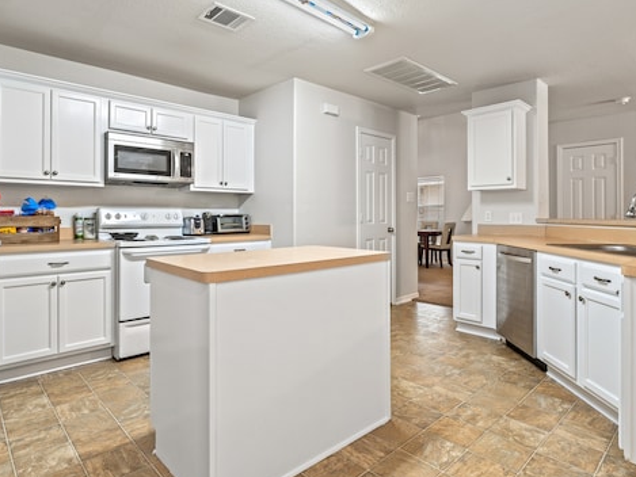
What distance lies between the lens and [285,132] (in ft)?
13.0

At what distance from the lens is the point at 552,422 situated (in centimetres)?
220

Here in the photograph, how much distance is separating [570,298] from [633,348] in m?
1.00

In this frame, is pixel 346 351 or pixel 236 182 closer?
pixel 346 351

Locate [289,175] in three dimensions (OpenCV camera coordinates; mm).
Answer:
(-288, -634, 3937)

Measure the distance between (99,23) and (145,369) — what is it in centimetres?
248

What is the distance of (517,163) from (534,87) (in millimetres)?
809

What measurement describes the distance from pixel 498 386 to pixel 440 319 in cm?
165

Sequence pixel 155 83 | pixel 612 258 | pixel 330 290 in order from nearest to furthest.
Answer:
pixel 330 290, pixel 612 258, pixel 155 83

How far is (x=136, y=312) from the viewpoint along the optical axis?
3131mm

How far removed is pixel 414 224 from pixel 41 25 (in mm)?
4343

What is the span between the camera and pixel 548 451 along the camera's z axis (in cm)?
192

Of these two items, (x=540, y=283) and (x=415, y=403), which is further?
(x=540, y=283)

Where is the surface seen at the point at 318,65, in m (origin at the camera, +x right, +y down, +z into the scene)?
(0.00, -1.56, 3.51)

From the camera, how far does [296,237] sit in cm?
393

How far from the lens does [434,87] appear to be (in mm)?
4126

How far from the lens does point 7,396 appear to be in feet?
8.07

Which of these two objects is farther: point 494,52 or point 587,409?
point 494,52

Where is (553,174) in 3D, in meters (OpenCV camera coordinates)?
(3.64, -1.01, 6.20)

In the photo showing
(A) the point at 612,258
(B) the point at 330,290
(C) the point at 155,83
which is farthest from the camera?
(C) the point at 155,83

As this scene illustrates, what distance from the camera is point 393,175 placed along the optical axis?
16.4 ft

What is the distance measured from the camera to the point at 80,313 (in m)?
2.90

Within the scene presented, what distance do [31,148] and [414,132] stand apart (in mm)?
4266
